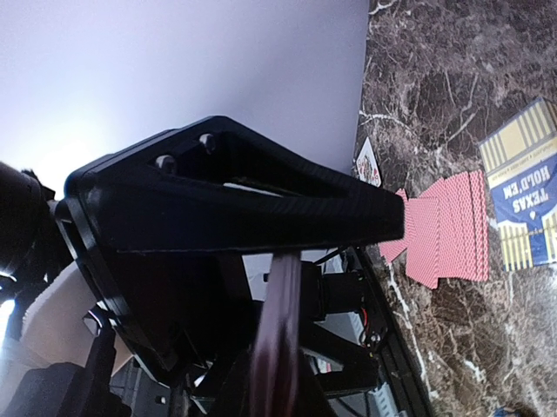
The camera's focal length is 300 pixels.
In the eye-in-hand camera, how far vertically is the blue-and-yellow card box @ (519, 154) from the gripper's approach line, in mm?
59 mm up in the tool frame.
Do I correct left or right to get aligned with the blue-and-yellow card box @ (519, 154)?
Confirmed: right.
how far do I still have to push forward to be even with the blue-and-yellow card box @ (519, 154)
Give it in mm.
74 mm more.
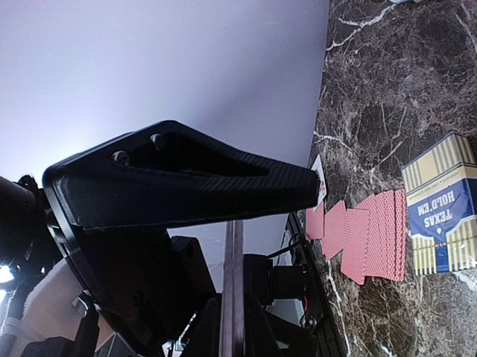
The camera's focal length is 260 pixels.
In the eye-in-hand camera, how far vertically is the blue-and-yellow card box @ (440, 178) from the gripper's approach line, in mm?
28 mm up in the tool frame.
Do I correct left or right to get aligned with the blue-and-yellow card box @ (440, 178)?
Confirmed: right.
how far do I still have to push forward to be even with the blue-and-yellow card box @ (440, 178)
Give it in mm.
63 mm more.
